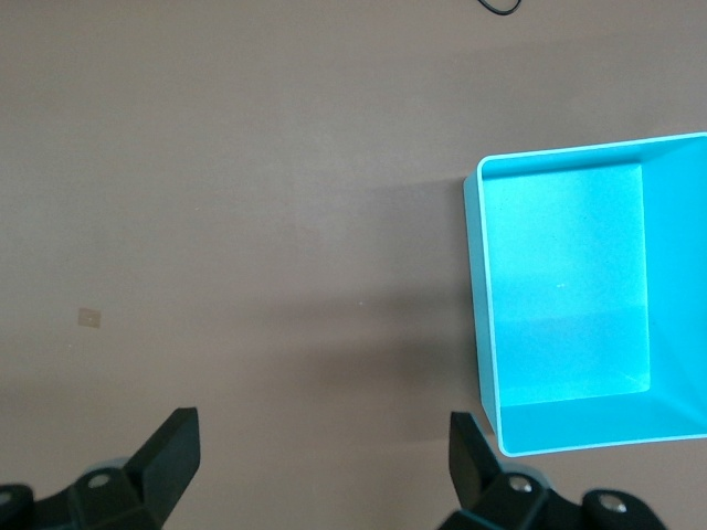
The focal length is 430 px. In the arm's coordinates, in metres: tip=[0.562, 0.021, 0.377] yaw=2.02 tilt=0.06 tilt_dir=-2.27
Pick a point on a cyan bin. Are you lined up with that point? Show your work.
Cyan bin: pixel (484, 287)
Spot straight below the gripper: (352, 295)
Error right in the picture ≈ 0.144 m
Error up in the picture ≈ 0.017 m
Picture right, in the arm's axes = (cos(yaw), sin(yaw)) = (cos(2.02), sin(2.02)) = (-0.434, 0.901)
Picture up, in the arm's axes = (-sin(yaw), cos(yaw)) = (-0.901, -0.434)
Move = error right × picture right + error up × picture up = 0.144 × (-0.434, 0.901) + 0.017 × (-0.901, -0.434) = (-0.078, 0.122) m
Goal = tip + move = (0.562, 0.021) + (-0.078, 0.122) = (0.484, 0.143) m
Length of the move = √((-0.078)² + 0.122²) = 0.145 m
Lined up (within 0.02 m)? 0.145 ≥ 0.02, so no
